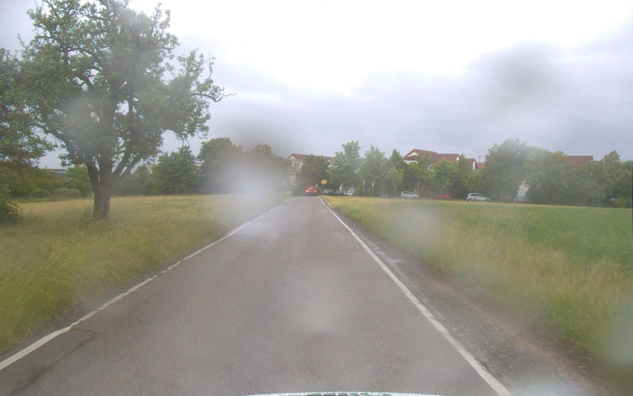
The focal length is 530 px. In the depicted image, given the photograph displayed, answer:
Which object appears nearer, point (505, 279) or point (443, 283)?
point (505, 279)

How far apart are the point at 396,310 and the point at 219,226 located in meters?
11.9

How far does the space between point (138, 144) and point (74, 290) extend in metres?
12.5

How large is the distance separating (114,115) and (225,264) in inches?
424

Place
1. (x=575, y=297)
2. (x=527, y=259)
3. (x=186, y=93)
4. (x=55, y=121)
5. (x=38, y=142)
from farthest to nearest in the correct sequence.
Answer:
(x=38, y=142)
(x=186, y=93)
(x=55, y=121)
(x=527, y=259)
(x=575, y=297)

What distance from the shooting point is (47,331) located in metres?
6.02

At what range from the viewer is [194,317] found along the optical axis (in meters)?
6.48

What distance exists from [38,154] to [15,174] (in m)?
1.45

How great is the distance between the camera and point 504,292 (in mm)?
7343

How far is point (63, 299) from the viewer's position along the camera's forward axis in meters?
7.21

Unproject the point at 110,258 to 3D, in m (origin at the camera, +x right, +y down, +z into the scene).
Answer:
(-3.25, 0.93, 8.18)

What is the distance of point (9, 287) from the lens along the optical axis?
17.6ft

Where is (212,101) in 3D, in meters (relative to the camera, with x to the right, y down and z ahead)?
(-3.78, -3.06, 18.40)

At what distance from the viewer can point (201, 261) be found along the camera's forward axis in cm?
1111

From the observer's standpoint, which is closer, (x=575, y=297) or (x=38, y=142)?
(x=575, y=297)

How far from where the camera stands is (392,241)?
620 inches

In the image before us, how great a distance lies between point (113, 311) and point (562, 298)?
5.42 m

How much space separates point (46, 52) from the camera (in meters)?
15.5

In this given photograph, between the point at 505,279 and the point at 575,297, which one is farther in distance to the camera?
the point at 505,279

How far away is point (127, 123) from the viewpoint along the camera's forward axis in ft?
61.6

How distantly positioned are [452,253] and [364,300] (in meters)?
3.83

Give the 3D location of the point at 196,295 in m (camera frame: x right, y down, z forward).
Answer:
(-1.80, 1.38, 7.66)

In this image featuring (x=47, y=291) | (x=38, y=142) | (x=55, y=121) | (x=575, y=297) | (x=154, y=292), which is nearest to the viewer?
(x=575, y=297)
